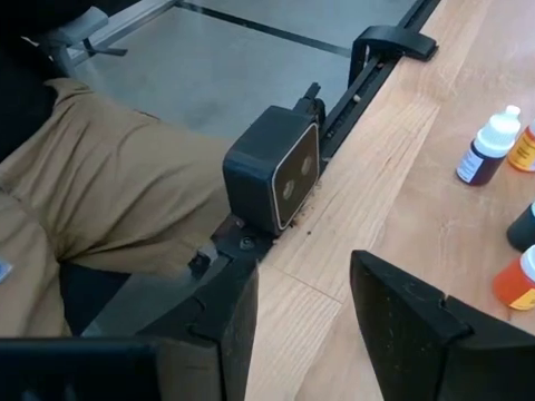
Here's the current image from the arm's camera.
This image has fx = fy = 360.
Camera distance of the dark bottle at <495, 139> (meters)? 0.181 m
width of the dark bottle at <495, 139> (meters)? 0.017 m
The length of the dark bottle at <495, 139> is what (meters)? 0.047 m
